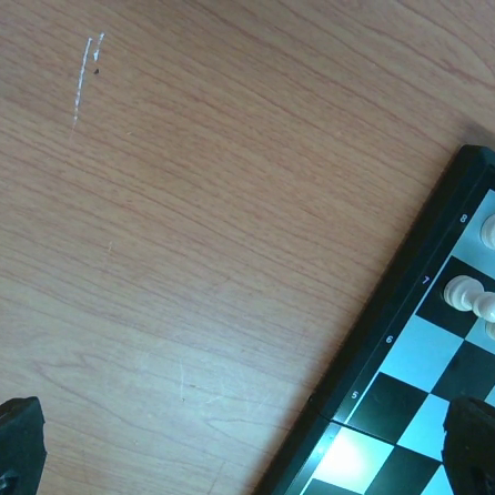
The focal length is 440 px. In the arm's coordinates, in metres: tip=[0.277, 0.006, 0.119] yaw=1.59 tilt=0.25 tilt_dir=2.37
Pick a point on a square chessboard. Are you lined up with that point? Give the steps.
Square chessboard: at (357, 466)
Going straight down, the gripper lands at: (202, 284)
Offset right in the picture ≈ 0.075 m
Offset up in the picture ≈ -0.096 m
Picture right, in the arm's axes = (cos(yaw), sin(yaw)) = (cos(1.59), sin(1.59)) = (-0.019, 1.000)
Picture up, in the arm's axes = (-sin(yaw), cos(yaw)) = (-1.000, -0.019)
Move = offset right * picture right + offset up * picture up = 0.075 * (-0.019, 1.000) + (-0.096) * (-1.000, -0.019) = (0.095, 0.077) m
New position = tip + move = (0.277, 0.006) + (0.095, 0.077) = (0.372, 0.083) m
Length of the move = sqrt(0.095^2 + 0.077^2) = 0.122 m
Lined up (within 0.02 m)? 0.122 >= 0.02, so no
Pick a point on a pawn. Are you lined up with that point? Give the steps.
Pawn: at (463, 293)
Going straight down, the gripper lands at: (202, 284)
Offset right in the picture ≈ 0.113 m
Offset up in the picture ≈ -0.002 m
Picture right, in the arm's axes = (cos(yaw), sin(yaw)) = (cos(1.59), sin(1.59)) = (-0.019, 1.000)
Picture up, in the arm's axes = (-sin(yaw), cos(yaw)) = (-1.000, -0.019)
Move = offset right * picture right + offset up * picture up = 0.113 * (-0.019, 1.000) + (-0.002) * (-1.000, -0.019) = (0.000, 0.113) m
New position = tip + move = (0.277, 0.006) + (0.000, 0.113) = (0.277, 0.119) m
Length of the move = sqrt(0.000^2 + 0.113^2) = 0.113 m
Lined up (within 0.02 m)? 0.113 >= 0.02, so no
